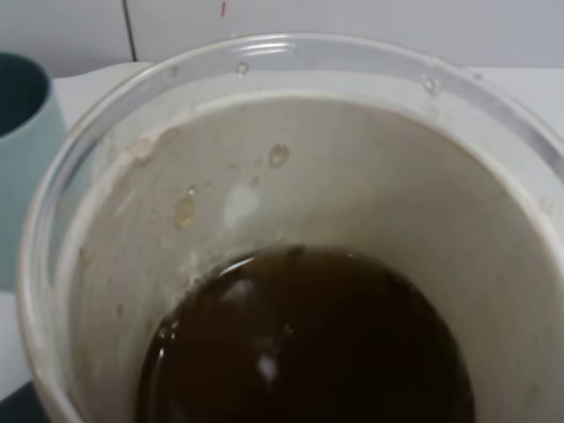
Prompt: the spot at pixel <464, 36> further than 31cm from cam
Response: Yes.

